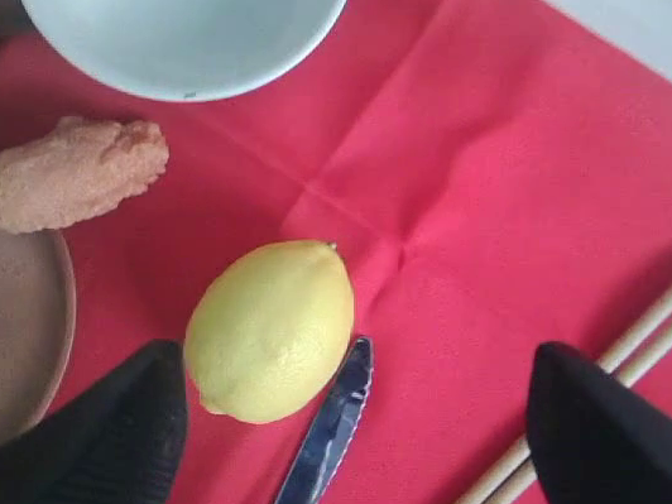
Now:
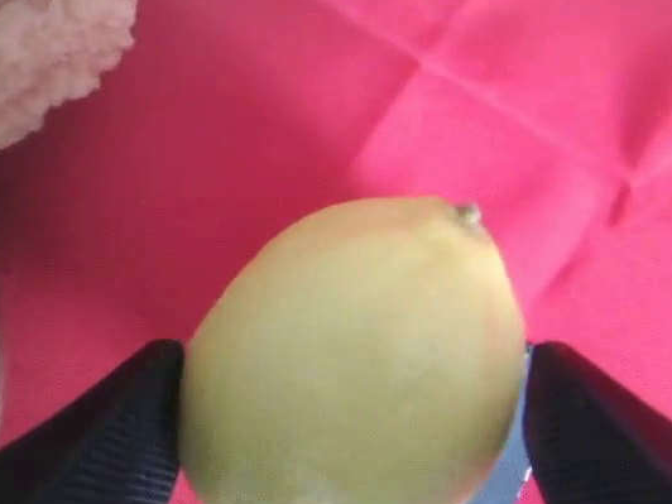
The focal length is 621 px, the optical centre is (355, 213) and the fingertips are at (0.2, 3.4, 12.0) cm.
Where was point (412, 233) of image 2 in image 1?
[307, 251]
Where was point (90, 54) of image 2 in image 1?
[145, 175]
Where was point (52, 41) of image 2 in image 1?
[130, 167]
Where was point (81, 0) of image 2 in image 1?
[145, 149]
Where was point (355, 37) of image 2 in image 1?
[274, 174]
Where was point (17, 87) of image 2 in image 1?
[111, 187]
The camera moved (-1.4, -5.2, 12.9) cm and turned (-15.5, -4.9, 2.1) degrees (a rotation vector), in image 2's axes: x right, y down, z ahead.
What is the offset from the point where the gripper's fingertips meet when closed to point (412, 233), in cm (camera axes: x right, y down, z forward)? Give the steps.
Same point in image 1: (307, 251)
Lens distortion: small
Corrected for the turn = (307, 251) rotated by (15.5, 4.9, -2.1) degrees = (358, 82)
Shift in y = 82 - 233 = -151 px
Pixels from centre = 82 - 213 = -131 px
Depth = (focal length × move down - pixels from centre × move ahead) / shift = (621 × (-5.2) - (-131) × 12.9) / (-151) = (-3229.2 - (-1689.9)) / (-151) = -1539.3 / (-151) = 10.2 cm
Right of the camera = (x - centre x) × depth / focal length = (412 - 355) × 10.2 / 621 = 0.9 cm
Down from the camera = (y - centre y) × depth / focal length = (233 - 213) × 10.2 / 621 = 0.3 cm
Offset = (right, down, depth) - fingertips = (0.9, 0.3, 10.2) - (0.2, 3.4, 12.0) = (0.7, -3.1, -1.8) cm
Would the fingertips close on that exact spot? no
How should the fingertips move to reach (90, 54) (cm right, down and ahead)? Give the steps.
Same point in image 1: (145, 175)
Lens distortion: small
Corrected for the turn = (145, 175) rotated by (15.5, 4.9, -2.1) degrees = (189, 10)
Shift in x = 189 - 90 = 99 px
Pixels from centre = 189 - 355 = -166 px
Depth = (focal length × move right - pixels from centre × move ahead) / shift = (621 × (-1.4) - (-166) × 12.9) / 99 = (-869.4 - (-2141.4)) / 99 = 1272 / 99 = 12.8 cm
Right of the camera = (x - centre x) × depth / focal length = (90 - 355) × 12.8 / 621 = -5.5 cm
Down from the camera = (y - centre y) × depth / focal length = (54 - 213) × 12.8 / 621 = -3.3 cm
Offset = (right, down, depth) - fingertips = (-5.5, -3.3, 12.8) - (0.2, 3.4, 12.0) = (-5.7, -6.7, 0.8) cm
Would the fingertips close on that exact spot? no
